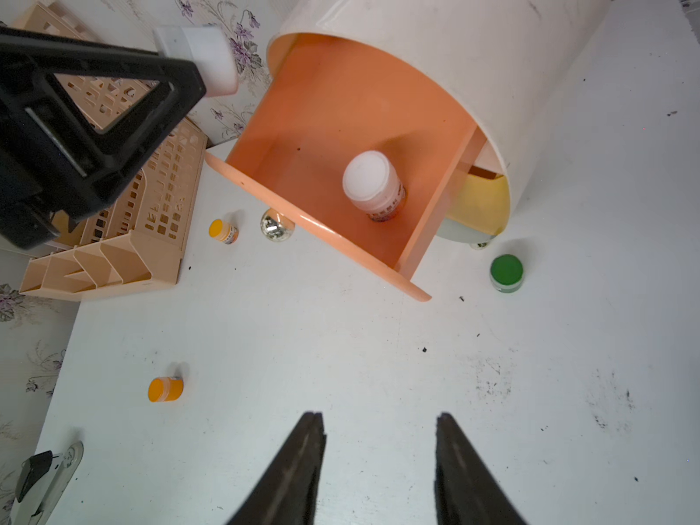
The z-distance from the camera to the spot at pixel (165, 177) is 58.0 cm.
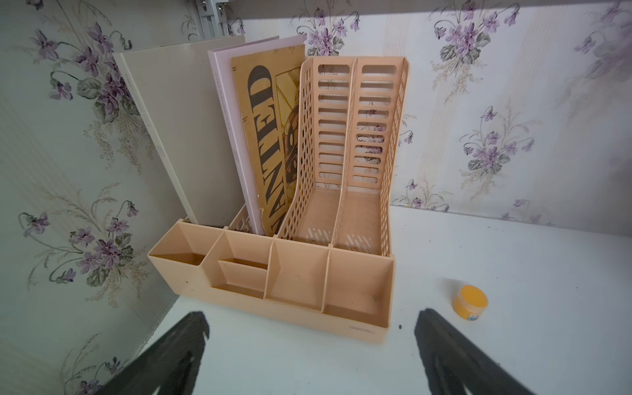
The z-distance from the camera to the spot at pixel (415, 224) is 45.6 cm.
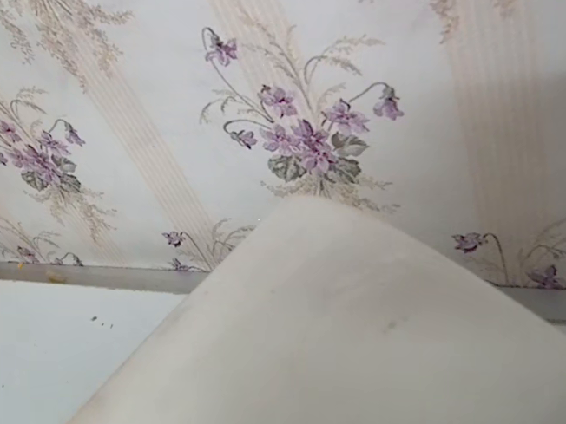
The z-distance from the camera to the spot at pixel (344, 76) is 31.1 cm.
